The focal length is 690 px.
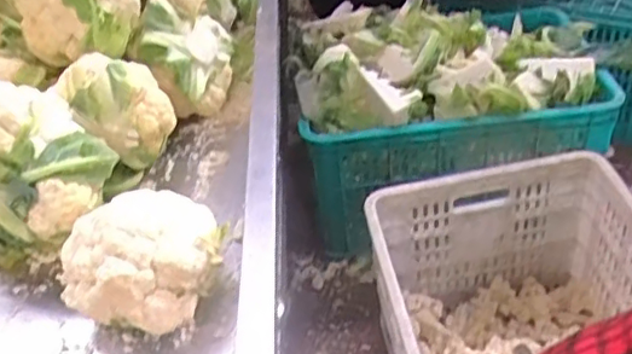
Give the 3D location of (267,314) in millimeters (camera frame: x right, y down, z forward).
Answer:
(-42, 120, 601)

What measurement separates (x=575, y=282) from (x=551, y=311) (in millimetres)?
59

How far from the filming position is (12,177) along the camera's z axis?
0.705m

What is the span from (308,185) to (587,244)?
46.1cm

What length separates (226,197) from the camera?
31.54 inches

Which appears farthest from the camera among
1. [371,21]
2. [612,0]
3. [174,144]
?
[612,0]

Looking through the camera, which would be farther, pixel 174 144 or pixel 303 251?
pixel 303 251

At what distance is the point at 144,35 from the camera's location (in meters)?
0.897

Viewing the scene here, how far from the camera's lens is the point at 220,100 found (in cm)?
95.7

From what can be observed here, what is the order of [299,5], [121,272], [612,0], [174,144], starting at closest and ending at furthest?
1. [121,272]
2. [174,144]
3. [612,0]
4. [299,5]

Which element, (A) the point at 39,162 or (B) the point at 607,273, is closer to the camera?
(A) the point at 39,162

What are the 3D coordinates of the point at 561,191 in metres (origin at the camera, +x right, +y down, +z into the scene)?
(0.351, 0.021, 0.972)

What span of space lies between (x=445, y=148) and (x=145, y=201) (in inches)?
23.07

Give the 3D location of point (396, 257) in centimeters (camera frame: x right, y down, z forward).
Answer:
(12.7, 12.6, 107.1)

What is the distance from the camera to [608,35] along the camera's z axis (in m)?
1.293

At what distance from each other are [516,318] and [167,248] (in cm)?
61.9

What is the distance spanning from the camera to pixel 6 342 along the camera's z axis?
70.5cm

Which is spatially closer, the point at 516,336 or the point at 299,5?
the point at 516,336

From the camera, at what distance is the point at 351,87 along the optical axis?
1133 mm

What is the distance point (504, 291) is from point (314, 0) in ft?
2.373

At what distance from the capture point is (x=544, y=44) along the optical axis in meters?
1.160

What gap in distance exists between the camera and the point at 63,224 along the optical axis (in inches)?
28.84

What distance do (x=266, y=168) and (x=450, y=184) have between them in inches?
12.53
